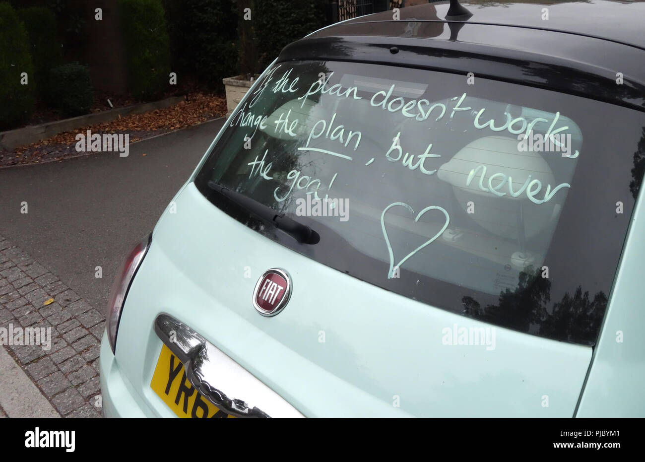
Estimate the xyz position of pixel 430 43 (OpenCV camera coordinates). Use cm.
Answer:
(33, -57, 165)

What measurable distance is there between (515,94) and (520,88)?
0.02 meters

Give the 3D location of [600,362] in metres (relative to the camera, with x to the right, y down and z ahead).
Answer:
(0.59, 0.28, 1.15)

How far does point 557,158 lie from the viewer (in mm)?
1350

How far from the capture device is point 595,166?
4.15 feet

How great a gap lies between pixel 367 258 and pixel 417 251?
14cm

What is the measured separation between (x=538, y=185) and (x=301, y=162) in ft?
2.54

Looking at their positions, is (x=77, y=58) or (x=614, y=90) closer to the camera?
(x=614, y=90)

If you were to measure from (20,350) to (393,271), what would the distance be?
3263 millimetres

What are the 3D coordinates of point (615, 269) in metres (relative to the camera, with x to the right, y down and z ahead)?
(0.65, 0.09, 1.19)

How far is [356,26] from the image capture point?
2.11 metres

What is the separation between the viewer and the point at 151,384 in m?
1.71

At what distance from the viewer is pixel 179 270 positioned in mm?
1764

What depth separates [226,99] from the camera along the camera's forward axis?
9773 millimetres

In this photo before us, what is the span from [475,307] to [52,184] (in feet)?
21.8

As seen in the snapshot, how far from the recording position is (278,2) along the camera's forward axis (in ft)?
32.4

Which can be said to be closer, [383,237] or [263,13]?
[383,237]

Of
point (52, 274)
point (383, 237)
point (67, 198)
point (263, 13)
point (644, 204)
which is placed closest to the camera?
point (644, 204)

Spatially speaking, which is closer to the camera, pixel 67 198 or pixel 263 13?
pixel 67 198

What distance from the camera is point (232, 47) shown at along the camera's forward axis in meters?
11.0

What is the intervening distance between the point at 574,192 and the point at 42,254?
4.86m

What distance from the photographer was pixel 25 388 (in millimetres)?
3309

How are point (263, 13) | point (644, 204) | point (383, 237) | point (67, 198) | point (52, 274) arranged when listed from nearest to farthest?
point (644, 204), point (383, 237), point (52, 274), point (67, 198), point (263, 13)
